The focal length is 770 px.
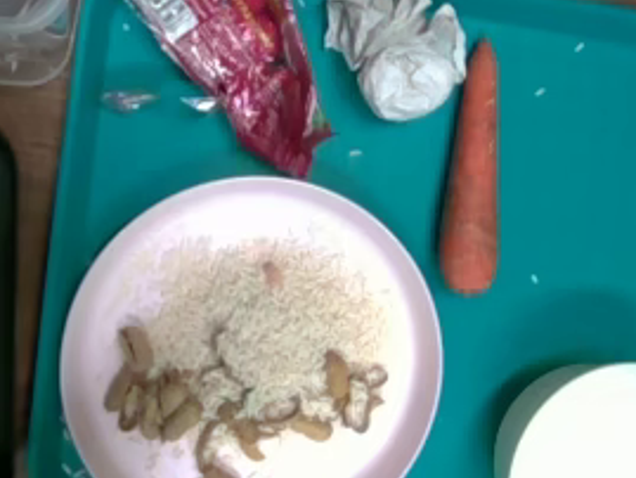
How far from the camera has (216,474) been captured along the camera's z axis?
38.4 cm

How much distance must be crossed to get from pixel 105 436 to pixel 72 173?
12.8 centimetres

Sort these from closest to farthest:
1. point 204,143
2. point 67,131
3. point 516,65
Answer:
point 67,131 < point 204,143 < point 516,65

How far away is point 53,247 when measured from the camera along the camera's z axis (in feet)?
1.17

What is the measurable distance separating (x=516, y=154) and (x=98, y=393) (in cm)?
24.8

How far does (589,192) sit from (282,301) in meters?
0.18

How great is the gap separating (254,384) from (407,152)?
14.2 cm

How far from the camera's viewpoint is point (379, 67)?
0.36 m

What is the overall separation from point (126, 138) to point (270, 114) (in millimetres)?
72

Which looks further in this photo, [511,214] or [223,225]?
[511,214]

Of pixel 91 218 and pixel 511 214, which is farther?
pixel 511 214

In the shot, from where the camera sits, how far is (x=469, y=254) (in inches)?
15.19

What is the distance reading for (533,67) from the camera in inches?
16.29

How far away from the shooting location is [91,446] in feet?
1.20

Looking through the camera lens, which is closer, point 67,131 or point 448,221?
point 67,131

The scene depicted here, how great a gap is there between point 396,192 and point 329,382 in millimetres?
102

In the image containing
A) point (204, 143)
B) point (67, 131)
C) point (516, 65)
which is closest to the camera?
point (67, 131)

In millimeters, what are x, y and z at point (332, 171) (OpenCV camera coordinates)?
(7, -34, 394)

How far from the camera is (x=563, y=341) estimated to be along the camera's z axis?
42.5 centimetres

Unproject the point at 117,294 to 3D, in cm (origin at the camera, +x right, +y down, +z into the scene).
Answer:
(-9.8, 2.7, 36.9)

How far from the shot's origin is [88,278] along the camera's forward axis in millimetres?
357

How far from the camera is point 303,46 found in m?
0.37

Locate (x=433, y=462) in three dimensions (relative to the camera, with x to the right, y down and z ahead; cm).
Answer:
(6.1, 11.8, 41.3)
